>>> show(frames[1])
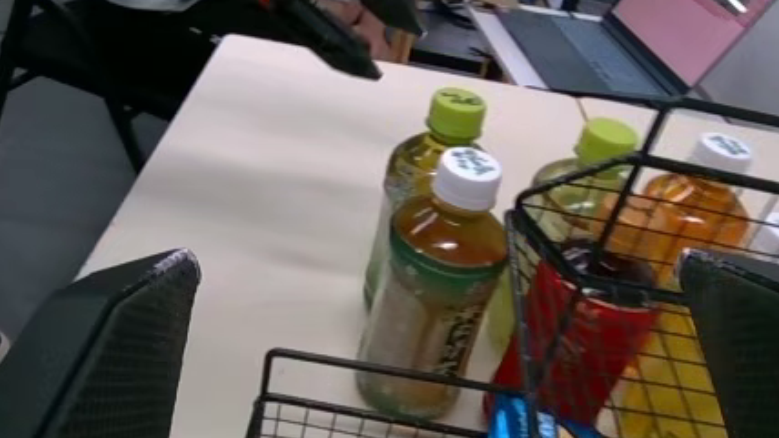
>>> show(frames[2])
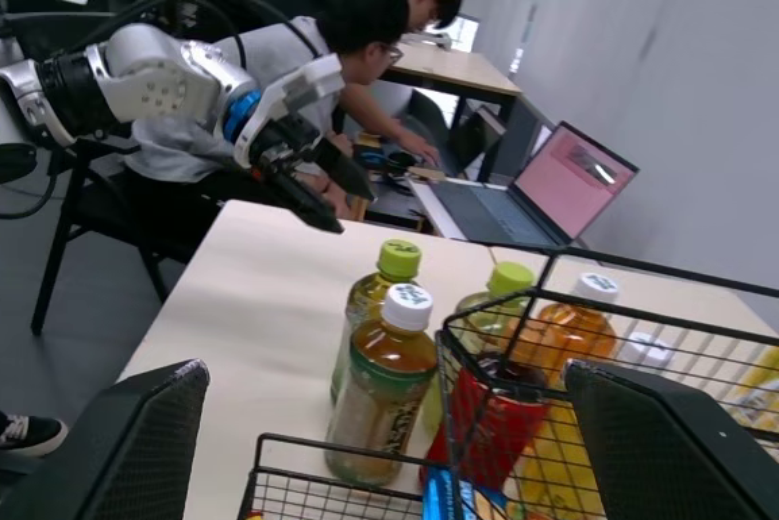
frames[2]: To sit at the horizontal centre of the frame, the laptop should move left.
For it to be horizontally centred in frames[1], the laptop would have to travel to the left.
